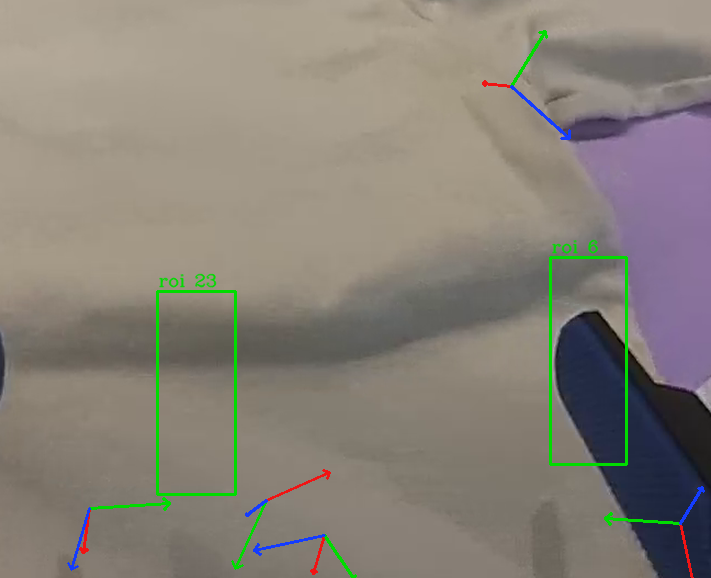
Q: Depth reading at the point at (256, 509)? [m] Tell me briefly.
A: Somewhere near 0.144 metres.
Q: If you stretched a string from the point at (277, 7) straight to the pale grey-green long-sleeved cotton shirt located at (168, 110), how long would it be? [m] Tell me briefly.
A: roughly 0.056 metres
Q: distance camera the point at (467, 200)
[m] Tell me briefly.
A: I'd estimate 0.168 metres.
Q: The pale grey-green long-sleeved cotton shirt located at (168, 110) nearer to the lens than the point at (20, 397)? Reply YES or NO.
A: NO
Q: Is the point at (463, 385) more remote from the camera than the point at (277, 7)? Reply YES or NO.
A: NO
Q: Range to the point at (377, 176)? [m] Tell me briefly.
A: The depth is 0.175 metres.
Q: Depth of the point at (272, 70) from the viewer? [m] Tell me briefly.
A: The point at (272, 70) sits about 0.198 metres away.
